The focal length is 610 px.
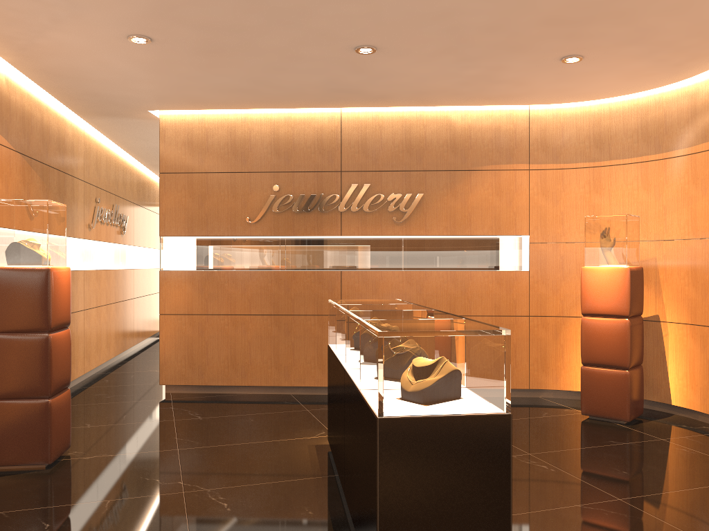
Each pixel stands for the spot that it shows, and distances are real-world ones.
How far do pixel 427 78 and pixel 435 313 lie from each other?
308cm

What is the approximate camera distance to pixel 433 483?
268 centimetres

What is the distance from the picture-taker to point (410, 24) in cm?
458

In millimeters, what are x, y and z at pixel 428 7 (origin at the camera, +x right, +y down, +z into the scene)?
(518, -1801, 4275)

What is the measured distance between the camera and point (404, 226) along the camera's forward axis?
7057 millimetres

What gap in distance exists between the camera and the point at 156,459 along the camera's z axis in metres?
4.77

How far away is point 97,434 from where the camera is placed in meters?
5.48

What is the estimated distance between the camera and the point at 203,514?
146 inches

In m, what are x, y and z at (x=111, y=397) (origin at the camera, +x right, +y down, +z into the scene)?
(-2.76, 1.51, 6.99)

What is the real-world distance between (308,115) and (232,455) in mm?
3985

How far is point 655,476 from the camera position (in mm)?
4383

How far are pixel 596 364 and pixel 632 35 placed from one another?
2994 millimetres

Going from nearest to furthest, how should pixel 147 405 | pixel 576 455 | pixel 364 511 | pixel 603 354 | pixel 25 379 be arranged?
pixel 364 511 < pixel 25 379 < pixel 576 455 < pixel 603 354 < pixel 147 405

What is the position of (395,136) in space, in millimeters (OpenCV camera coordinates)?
(474, -1485, 7060)

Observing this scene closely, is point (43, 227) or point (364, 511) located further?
point (43, 227)

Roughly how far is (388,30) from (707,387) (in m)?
4.41

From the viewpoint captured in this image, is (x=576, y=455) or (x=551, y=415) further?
(x=551, y=415)

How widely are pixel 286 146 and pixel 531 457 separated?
430 cm

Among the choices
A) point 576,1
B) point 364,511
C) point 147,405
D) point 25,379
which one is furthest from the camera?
point 147,405

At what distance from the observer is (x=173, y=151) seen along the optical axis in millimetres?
7212

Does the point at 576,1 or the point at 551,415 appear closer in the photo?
the point at 576,1

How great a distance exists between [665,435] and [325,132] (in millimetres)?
4653

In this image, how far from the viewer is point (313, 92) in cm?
640
